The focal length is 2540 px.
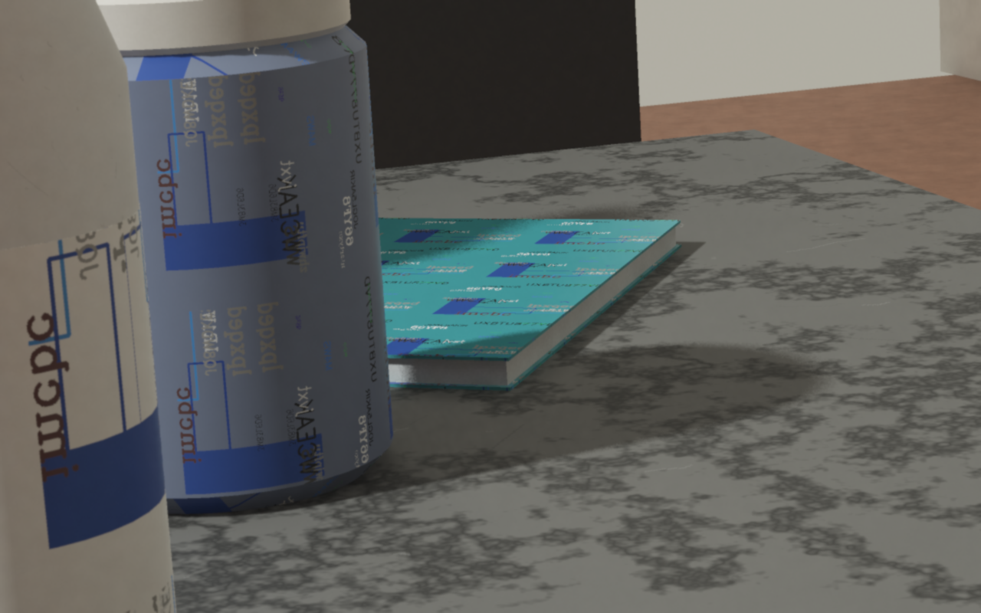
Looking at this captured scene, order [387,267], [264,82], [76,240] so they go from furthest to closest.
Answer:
[387,267]
[264,82]
[76,240]

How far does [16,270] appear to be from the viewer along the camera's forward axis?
0.394m

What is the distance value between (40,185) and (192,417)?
0.783 ft

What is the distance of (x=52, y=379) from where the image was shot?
1.312 ft

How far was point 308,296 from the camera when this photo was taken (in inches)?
24.84

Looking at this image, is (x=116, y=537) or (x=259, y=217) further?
(x=259, y=217)

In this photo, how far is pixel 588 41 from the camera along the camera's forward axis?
4.412 feet

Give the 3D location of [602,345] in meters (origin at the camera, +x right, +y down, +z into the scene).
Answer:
(0.035, 0.012, 0.786)

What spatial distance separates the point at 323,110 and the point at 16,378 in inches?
9.45

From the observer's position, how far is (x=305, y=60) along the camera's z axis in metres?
0.622

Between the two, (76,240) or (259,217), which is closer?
(76,240)

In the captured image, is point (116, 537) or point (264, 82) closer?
point (116, 537)

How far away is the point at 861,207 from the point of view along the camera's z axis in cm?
97.7

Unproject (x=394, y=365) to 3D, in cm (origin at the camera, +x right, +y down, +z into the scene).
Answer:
(-2.8, 1.8, 75.2)

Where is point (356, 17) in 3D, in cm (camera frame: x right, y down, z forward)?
(-6.9, -14.9, 130.7)

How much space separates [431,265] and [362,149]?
0.227 m

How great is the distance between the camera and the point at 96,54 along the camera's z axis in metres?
0.404

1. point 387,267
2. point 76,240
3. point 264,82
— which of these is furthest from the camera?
point 387,267

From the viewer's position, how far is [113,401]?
409mm

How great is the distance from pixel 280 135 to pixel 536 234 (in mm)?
301

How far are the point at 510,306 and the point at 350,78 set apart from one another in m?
0.180

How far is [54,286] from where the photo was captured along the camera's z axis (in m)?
0.398

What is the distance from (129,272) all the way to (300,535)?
0.215 m
